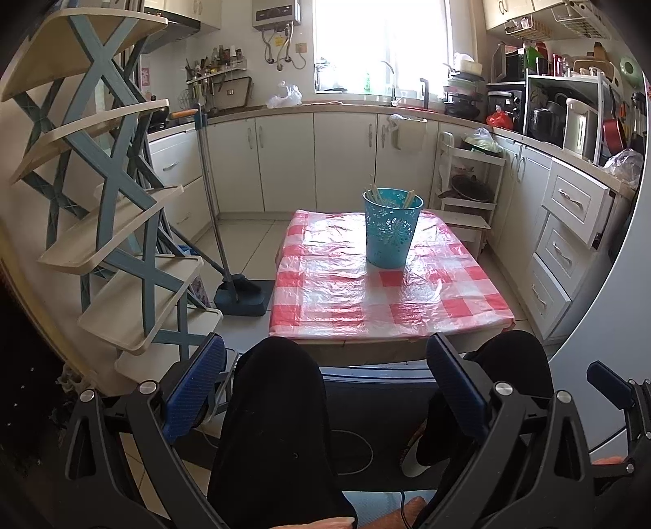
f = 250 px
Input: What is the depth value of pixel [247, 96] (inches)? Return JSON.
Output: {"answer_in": 64.0}
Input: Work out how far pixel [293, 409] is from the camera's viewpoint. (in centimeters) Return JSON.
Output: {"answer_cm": 23.5}
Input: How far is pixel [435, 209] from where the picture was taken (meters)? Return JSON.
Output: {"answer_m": 1.403}
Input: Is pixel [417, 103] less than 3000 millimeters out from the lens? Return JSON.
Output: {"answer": true}
